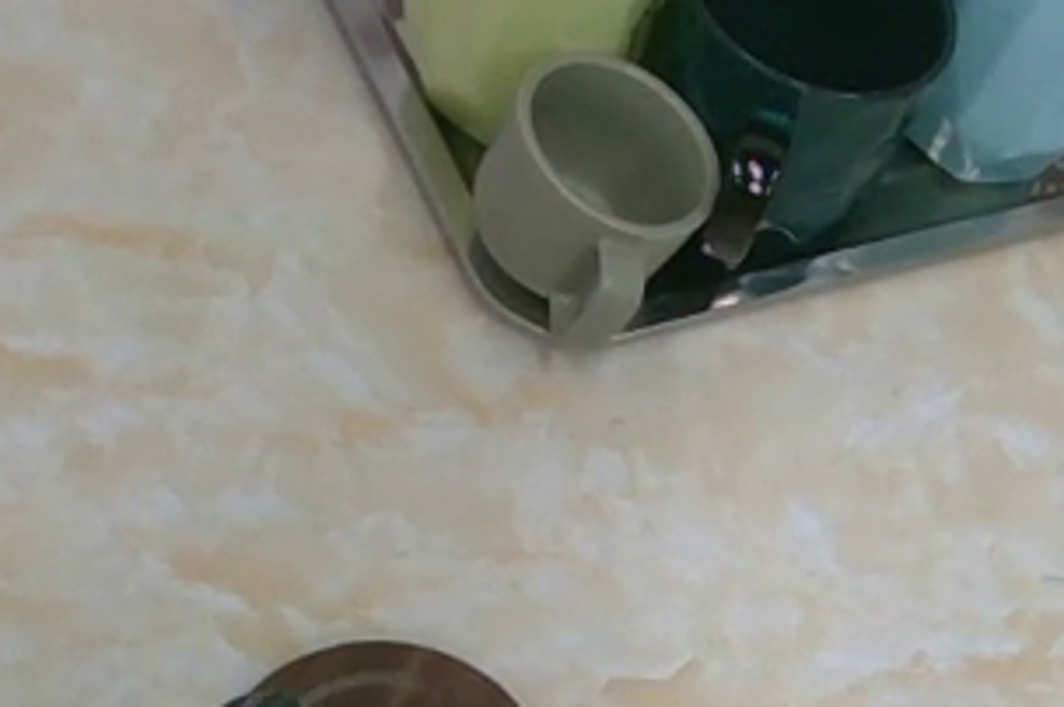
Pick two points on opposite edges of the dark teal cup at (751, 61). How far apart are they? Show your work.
Real size ≈ 8.2 cm
Edge pixels: (662, 5), (890, 148)
Size in the image = √((890 − 662)² + (148 − 5)²) = 269 px
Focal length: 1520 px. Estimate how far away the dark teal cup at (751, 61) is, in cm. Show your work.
Distance from the camera = focal length × real size / size in the image = 1520 × 8.2 / 269 = 46.3 cm
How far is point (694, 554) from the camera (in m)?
0.454
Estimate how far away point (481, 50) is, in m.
0.458
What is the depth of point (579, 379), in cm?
47.4
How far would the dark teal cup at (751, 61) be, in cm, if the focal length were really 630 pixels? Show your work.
Distance from the camera = focal length × real size / size in the image = 630 × 8.2 / 269 = 19.2 cm
